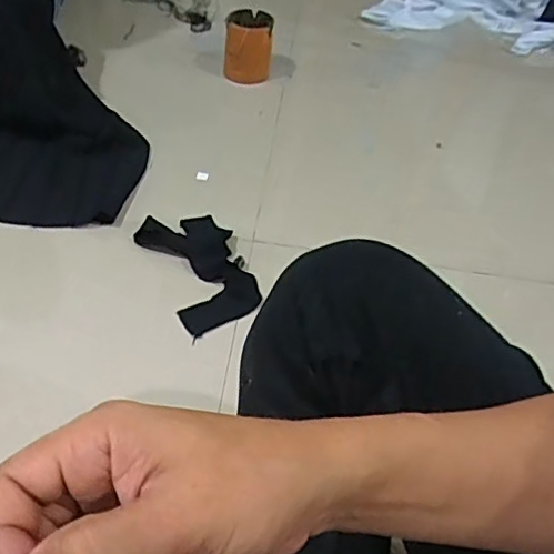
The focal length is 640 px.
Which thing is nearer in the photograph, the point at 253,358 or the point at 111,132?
the point at 253,358

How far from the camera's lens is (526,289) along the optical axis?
0.890 meters

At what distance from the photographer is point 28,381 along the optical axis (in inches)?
26.67

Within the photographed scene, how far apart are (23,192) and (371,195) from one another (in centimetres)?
61.1

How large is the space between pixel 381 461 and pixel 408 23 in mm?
1241

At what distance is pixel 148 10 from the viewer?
4.312ft

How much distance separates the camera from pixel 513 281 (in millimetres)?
886

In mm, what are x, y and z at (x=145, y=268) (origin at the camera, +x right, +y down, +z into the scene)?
(-171, -11, 816)

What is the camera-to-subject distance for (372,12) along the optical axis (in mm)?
1374

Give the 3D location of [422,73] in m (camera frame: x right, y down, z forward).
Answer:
(0.258, -0.367, 1.269)

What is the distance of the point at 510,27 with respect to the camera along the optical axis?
1.388 meters

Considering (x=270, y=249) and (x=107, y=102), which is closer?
(x=270, y=249)

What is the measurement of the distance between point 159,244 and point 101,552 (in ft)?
2.147

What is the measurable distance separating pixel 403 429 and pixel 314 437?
0.049 metres

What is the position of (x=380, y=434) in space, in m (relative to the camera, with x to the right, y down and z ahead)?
(0.044, 0.069, 0.281)

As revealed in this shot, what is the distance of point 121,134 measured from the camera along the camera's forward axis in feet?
3.237

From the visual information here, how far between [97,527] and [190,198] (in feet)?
2.406

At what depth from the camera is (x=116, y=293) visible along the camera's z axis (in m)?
0.779

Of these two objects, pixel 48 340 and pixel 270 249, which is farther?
pixel 270 249

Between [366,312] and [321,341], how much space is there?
3.4cm

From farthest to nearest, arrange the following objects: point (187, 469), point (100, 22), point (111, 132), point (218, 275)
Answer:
point (100, 22)
point (111, 132)
point (218, 275)
point (187, 469)

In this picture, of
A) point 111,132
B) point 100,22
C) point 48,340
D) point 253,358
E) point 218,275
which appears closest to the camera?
point 253,358

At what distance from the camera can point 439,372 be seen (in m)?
0.414
